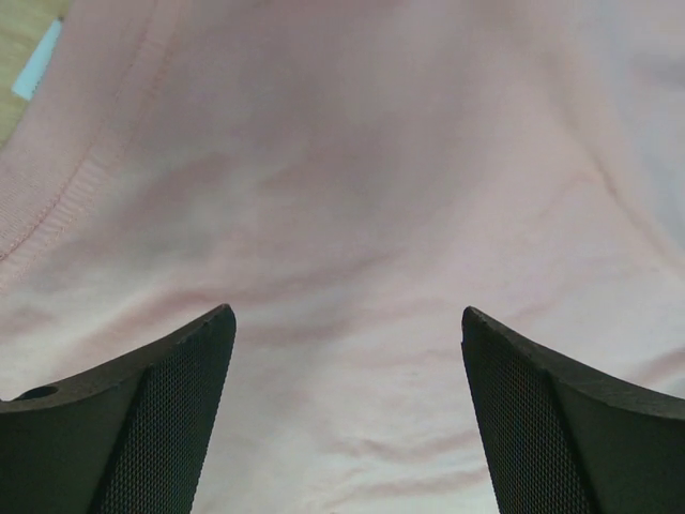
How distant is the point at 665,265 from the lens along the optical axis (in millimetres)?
277

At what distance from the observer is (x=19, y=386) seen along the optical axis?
0.541 ft

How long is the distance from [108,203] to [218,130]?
45 mm

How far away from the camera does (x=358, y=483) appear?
0.289 meters

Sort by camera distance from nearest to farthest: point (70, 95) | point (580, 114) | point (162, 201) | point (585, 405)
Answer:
point (585, 405) → point (70, 95) → point (162, 201) → point (580, 114)

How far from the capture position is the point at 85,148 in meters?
0.130

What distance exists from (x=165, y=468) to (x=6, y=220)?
100 millimetres

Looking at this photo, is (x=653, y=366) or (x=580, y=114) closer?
(x=580, y=114)

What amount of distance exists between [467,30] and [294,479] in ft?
0.849

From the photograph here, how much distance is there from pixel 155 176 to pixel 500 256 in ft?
0.547

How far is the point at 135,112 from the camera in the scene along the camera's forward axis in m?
0.130

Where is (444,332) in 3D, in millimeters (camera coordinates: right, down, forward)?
(54, 41, 236)

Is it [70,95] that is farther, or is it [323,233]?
[323,233]

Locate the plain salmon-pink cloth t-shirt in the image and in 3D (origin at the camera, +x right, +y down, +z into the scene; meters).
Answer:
[353, 161], at (0.002, -0.039, 0.163)

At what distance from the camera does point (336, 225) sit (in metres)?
0.176

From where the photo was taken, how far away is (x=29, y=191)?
0.131 metres

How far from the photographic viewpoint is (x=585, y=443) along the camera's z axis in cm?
7.0

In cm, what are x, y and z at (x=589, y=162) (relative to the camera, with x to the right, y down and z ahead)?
(11.9, -4.9, 20.5)
